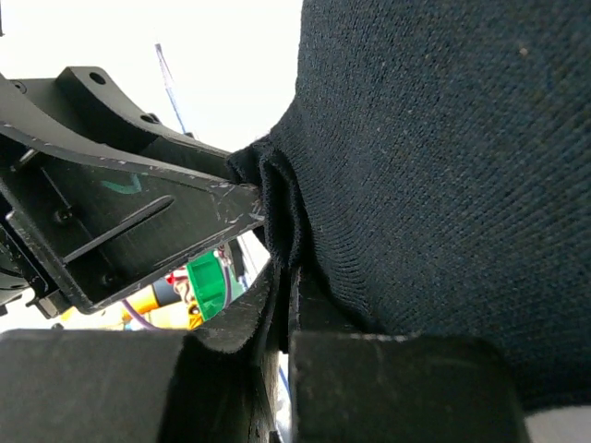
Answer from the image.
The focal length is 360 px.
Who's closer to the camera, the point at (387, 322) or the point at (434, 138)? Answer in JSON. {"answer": "point at (434, 138)"}
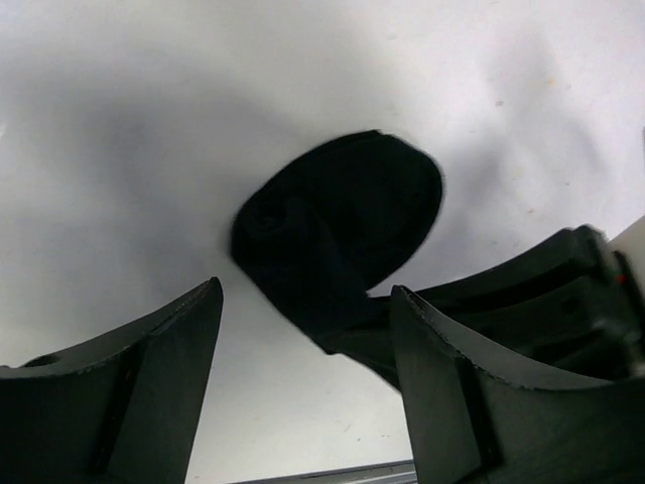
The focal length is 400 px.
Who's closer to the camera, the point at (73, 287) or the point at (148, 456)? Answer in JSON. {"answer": "point at (148, 456)"}
